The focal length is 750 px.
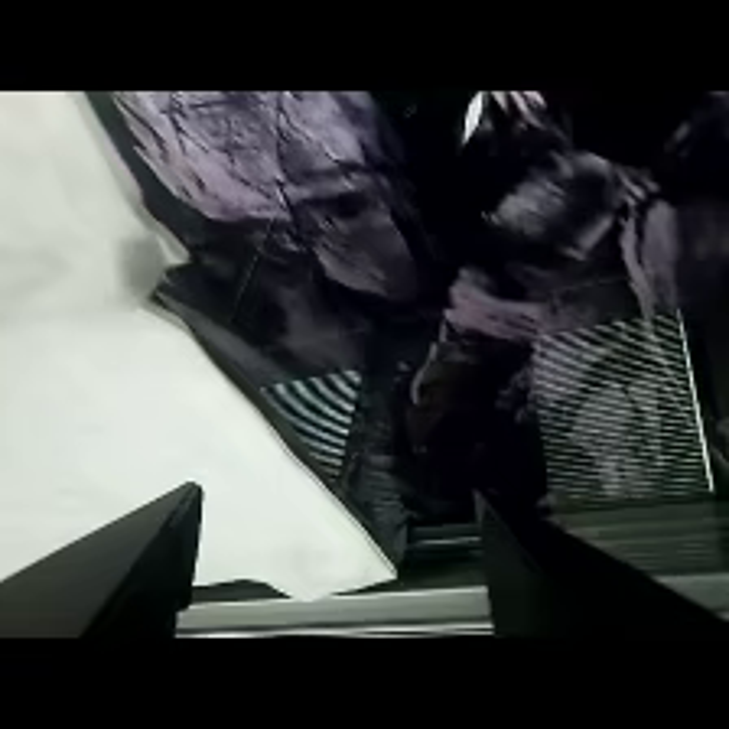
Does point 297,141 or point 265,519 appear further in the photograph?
point 265,519

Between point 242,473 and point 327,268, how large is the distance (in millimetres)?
119

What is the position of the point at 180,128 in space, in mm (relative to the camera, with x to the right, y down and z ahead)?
(-38, -78, 210)

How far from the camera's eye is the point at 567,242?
0.215m

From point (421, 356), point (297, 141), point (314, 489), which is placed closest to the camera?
point (297, 141)

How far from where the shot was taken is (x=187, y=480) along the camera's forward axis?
334 mm

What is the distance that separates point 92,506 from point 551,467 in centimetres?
21.4

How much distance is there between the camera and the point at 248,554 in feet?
1.213

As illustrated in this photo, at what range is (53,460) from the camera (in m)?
0.340

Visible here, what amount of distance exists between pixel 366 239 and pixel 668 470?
148 mm

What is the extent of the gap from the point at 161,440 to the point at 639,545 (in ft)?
0.676

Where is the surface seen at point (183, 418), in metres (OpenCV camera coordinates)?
(-0.054, 0.005, 0.304)

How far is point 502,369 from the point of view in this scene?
0.255m

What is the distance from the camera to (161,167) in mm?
220

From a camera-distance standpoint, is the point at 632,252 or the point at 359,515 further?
the point at 359,515

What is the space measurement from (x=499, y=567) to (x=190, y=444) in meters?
0.176

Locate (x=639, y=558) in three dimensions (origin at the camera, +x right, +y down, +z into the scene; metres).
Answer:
(0.138, 0.066, 0.321)

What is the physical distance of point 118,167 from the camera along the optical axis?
0.223 m

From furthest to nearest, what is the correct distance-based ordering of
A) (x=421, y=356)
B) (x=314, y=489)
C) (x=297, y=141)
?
(x=314, y=489)
(x=421, y=356)
(x=297, y=141)

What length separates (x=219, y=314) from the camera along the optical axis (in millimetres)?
260

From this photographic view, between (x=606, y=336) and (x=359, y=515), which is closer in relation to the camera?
(x=606, y=336)

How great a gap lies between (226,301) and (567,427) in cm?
13.0

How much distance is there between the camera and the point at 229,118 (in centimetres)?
20.5
